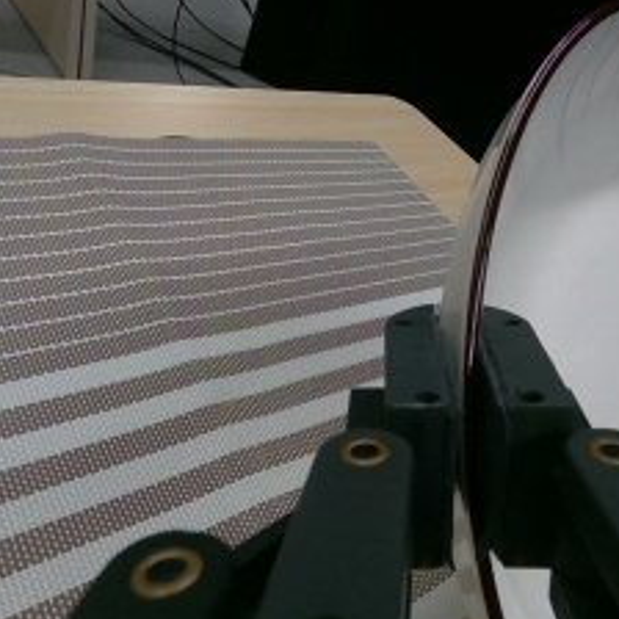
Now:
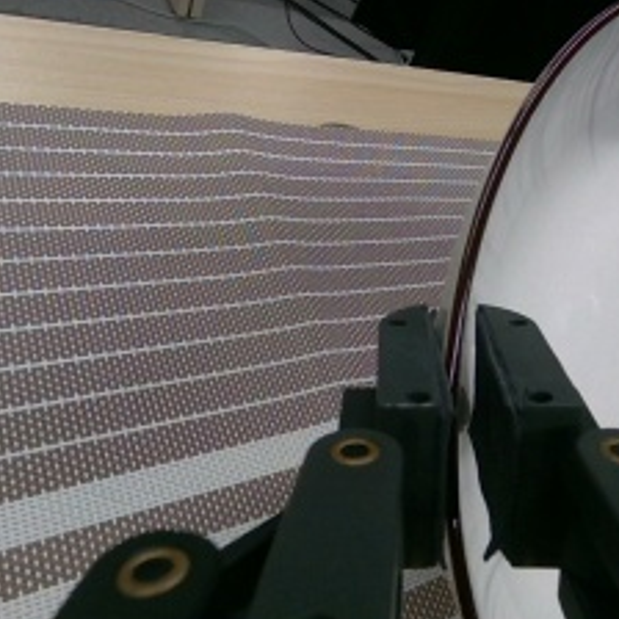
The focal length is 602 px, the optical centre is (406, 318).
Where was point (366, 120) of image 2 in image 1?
[203, 131]
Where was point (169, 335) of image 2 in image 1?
[21, 297]
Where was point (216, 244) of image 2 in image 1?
[63, 231]
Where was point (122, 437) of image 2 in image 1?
out of view
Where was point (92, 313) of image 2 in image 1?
out of view
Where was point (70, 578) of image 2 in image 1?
out of view
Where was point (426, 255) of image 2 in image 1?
[256, 229]
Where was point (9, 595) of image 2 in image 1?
out of view
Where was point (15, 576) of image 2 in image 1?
out of view
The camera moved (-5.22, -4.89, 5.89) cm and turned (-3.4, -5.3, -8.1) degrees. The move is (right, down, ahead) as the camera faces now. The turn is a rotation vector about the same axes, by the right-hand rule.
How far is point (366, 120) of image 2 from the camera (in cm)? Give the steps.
Match in image 1: (203, 131)
Lens distortion: small
Corrected for the turn = (203, 131) rotated by (3.4, 5.3, 8.1) degrees = (290, 73)
Disparity in x = 290 − 366 = -76 px
Pixels from centre = 290 − 406 = -116 px
Depth = (focal length × move right − pixels from centre × move ahead) / disparity = (602 × (-5.22) − (-116) × 5.89) / (-76) = (-3142.44 − (-683.24)) / (-76) = -2459.2 / (-76) = 32.4 cm
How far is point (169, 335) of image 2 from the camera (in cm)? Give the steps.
Match in image 1: (21, 297)
Lens distortion: small
Corrected for the turn = (21, 297) rotated by (3.4, 5.3, 8.1) degrees = (102, 215)
Disparity in y = 215 − 335 = -120 px
Pixels from centre = 215 − 318 = -103 px
Depth = (focal length × move down − pixels from centre × move ahead) / disparity = (602 × (-4.89) − (-103) × 5.89) / (-120) = (-2943.78 − (-606.67)) / (-120) = -2337.11 / (-120) = 19.5 cm
